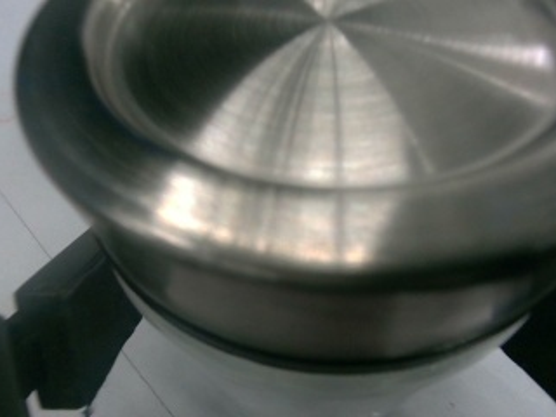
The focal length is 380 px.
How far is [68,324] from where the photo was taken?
0.063m

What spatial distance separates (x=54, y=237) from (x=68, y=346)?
0.107m

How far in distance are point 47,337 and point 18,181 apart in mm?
141

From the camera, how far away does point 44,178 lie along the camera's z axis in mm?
172

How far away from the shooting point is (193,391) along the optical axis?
4.65 inches

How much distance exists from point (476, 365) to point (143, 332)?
0.361 feet

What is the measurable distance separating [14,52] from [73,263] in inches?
9.28

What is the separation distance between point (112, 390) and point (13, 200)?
0.332ft

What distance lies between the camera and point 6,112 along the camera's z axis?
7.93 inches

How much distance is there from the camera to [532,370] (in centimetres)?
7.9

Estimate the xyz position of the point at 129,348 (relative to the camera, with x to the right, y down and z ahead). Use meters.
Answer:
(-0.050, 0.048, 0.127)

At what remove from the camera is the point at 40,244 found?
0.499 feet

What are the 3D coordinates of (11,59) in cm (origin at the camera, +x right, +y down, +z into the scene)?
(-16.7, -9.3, 23.1)

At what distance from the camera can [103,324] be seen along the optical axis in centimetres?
7.3

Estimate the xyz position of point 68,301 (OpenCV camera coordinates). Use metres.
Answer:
(-0.035, 0.016, 0.062)

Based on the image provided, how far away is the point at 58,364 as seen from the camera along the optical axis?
6.4 cm

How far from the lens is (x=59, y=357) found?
2.50 inches
